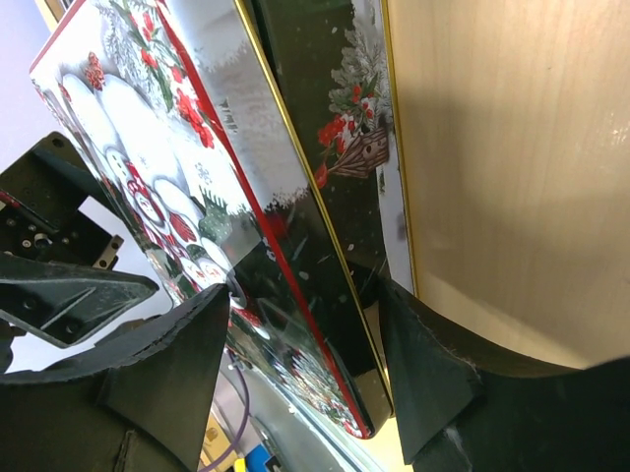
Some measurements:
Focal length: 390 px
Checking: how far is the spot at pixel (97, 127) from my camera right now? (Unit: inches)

roughly 6.6 inches

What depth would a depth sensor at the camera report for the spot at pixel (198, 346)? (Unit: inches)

roughly 4.3 inches

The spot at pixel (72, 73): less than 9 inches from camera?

yes

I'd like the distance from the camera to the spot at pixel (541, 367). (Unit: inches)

roughly 2.6 inches

